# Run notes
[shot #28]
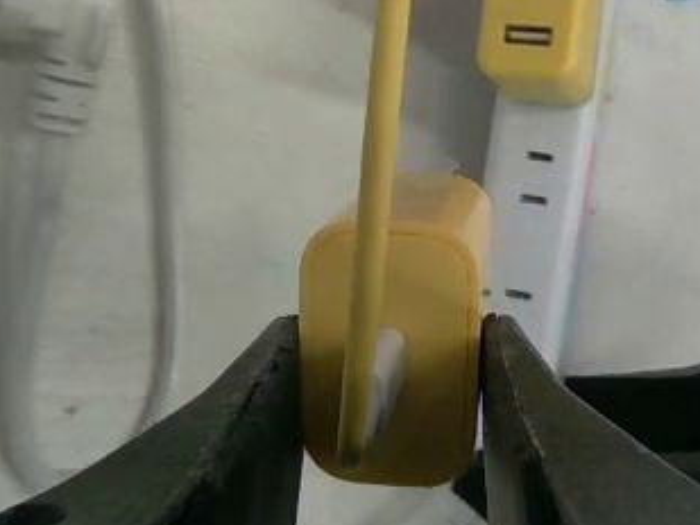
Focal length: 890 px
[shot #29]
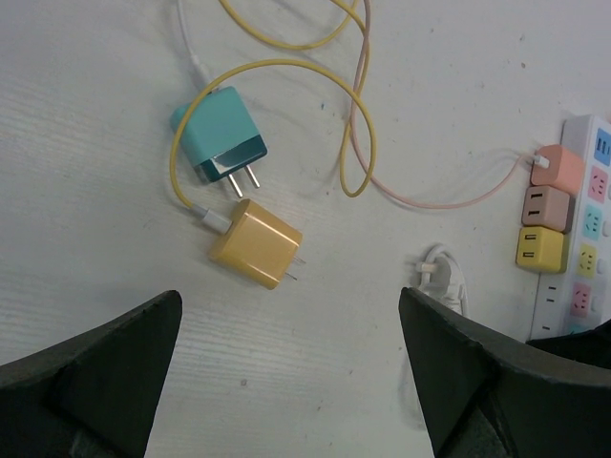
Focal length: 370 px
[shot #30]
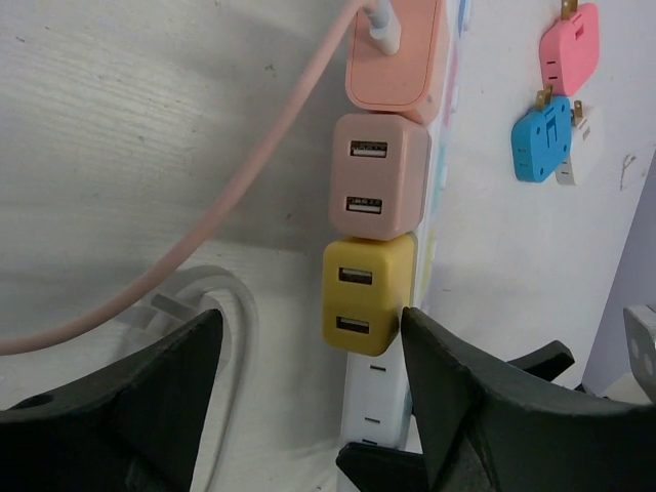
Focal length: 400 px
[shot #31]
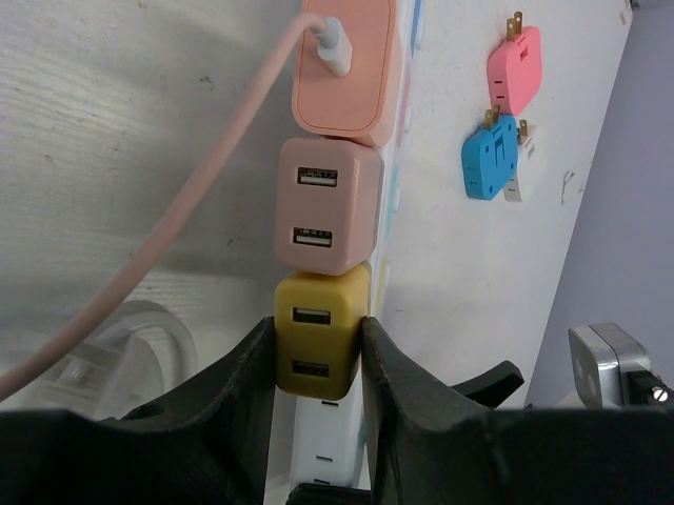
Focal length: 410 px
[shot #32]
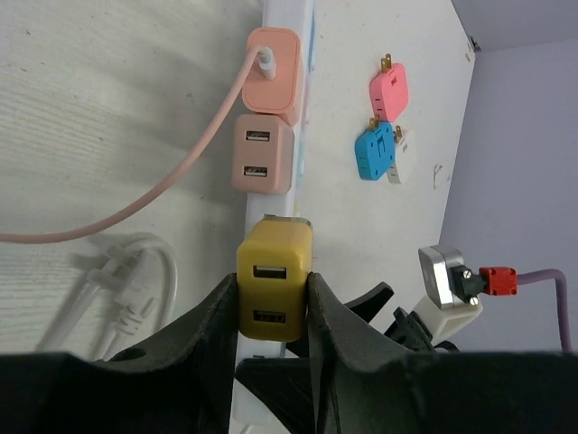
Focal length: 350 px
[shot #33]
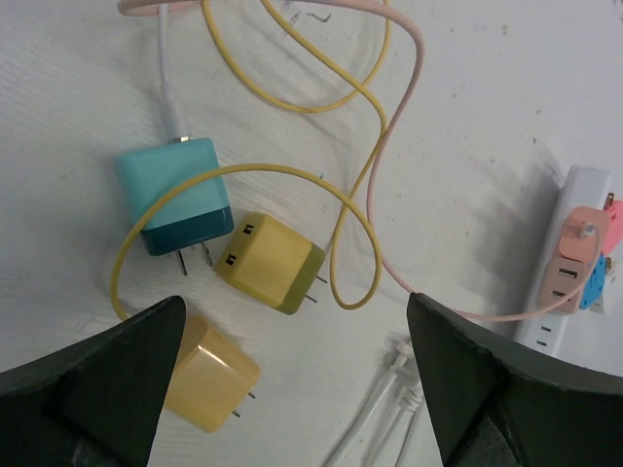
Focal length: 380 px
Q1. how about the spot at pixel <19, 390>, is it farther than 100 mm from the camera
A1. no

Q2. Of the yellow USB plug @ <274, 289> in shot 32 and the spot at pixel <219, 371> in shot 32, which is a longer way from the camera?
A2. the yellow USB plug @ <274, 289> in shot 32

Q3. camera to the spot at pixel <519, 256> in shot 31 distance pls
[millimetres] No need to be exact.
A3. 462 mm

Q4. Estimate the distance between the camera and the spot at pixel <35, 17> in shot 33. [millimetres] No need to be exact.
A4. 145 mm

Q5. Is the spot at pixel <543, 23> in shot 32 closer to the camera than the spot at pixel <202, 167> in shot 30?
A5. no

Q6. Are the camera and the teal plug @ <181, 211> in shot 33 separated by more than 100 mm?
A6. yes

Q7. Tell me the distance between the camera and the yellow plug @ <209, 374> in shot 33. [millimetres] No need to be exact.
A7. 182 mm

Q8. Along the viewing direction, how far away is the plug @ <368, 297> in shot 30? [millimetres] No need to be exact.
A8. 141 mm

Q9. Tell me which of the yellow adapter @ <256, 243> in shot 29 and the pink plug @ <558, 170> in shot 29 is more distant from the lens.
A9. the pink plug

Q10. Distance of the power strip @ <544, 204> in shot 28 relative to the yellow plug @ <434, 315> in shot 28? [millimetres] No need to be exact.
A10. 133 mm

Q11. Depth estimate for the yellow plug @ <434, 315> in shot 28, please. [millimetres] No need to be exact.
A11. 129 mm

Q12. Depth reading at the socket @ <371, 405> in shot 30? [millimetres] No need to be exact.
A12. 195 mm

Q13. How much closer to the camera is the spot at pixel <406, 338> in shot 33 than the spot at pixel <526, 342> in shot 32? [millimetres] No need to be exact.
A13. 322 mm

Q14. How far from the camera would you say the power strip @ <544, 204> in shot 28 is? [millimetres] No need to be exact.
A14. 252 mm

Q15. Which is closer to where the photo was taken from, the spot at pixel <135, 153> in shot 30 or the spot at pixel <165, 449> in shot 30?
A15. the spot at pixel <165, 449> in shot 30

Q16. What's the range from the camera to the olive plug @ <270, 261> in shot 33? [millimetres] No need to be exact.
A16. 191 mm

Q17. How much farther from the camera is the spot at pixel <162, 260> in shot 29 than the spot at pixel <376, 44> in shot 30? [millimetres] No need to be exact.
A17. 96 mm

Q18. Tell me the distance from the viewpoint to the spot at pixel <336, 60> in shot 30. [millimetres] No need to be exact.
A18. 201 mm

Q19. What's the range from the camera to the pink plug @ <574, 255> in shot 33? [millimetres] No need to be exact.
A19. 286 mm

